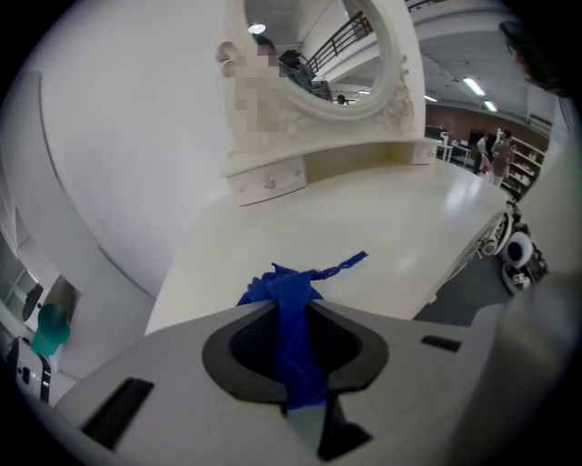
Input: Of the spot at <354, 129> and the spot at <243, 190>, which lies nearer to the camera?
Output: The spot at <243, 190>.
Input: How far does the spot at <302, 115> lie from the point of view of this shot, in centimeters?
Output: 30.8 centimetres.
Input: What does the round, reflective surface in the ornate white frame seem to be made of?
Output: It seems to be made of mirrored glass.
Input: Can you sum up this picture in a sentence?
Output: A gripper holds a crumpled blue item over a cream-coloured dressing table with an ornate mirror, in a large room with people in the background.
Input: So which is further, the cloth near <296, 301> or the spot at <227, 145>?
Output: The spot at <227, 145>.
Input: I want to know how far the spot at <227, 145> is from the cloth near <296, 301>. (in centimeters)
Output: 40.5 centimetres.
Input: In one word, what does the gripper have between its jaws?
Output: Cloth
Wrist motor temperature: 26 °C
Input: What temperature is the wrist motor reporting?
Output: 26 °C
